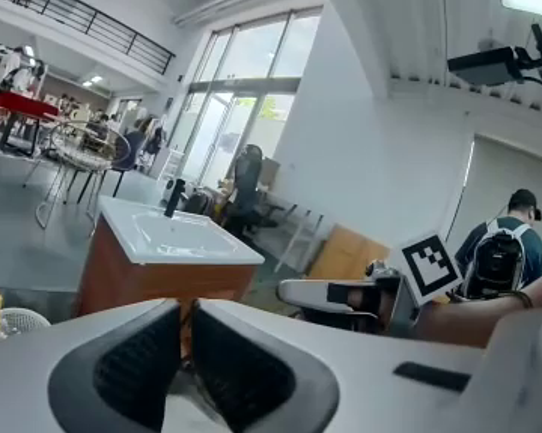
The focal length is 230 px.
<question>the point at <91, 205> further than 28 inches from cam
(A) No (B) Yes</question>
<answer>B</answer>
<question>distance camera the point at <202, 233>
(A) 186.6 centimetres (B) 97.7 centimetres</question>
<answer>B</answer>
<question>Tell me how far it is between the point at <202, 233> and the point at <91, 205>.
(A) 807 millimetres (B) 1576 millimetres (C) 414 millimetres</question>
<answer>B</answer>
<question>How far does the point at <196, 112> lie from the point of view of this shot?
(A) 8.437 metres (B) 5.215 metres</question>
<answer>B</answer>
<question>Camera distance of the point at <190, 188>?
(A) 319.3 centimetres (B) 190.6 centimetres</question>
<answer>A</answer>
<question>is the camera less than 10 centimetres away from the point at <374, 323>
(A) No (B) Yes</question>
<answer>A</answer>
